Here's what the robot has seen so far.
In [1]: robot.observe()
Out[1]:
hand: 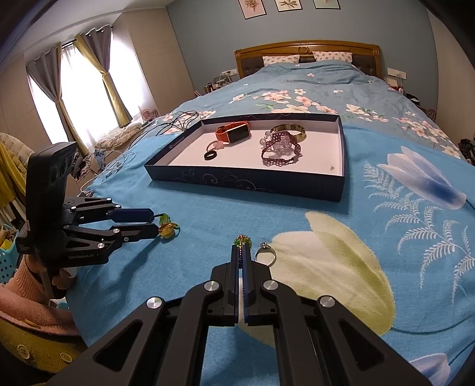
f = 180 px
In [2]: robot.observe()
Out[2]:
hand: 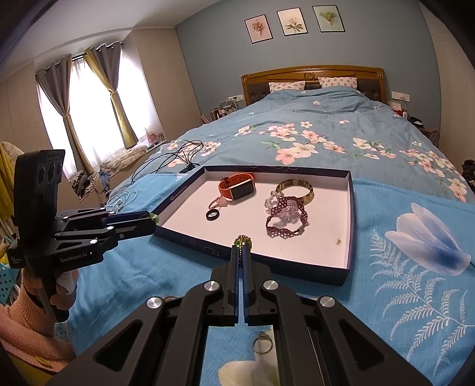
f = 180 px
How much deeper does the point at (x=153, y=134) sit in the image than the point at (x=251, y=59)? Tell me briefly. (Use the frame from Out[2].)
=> Looks like 50.3 centimetres.
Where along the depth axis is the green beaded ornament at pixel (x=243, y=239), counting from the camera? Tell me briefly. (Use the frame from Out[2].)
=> 13.0 centimetres.
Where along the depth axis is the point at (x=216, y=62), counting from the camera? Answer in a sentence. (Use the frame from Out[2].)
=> The camera is 204.6 centimetres from the point at (x=216, y=62).
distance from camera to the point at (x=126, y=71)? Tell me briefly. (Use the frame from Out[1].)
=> About 168.2 centimetres from the camera.
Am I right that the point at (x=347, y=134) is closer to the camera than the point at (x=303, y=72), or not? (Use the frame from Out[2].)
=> Yes
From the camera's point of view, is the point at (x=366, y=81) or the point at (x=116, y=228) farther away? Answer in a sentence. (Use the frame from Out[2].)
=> The point at (x=366, y=81) is farther.
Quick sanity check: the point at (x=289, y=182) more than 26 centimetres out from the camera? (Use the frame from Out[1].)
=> No
